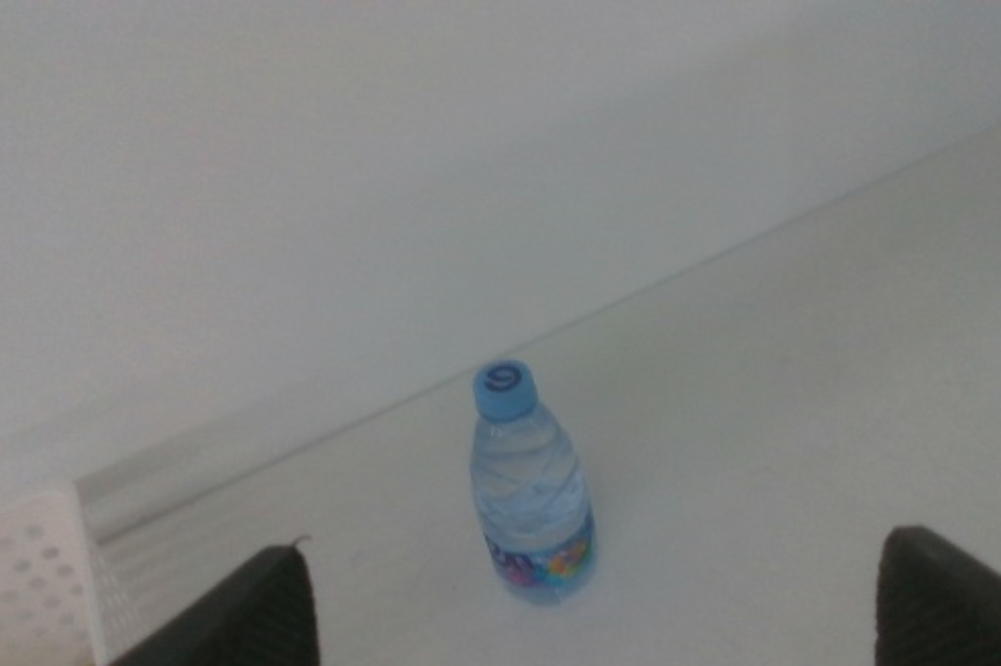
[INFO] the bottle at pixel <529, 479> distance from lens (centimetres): 48
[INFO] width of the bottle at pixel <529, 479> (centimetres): 6
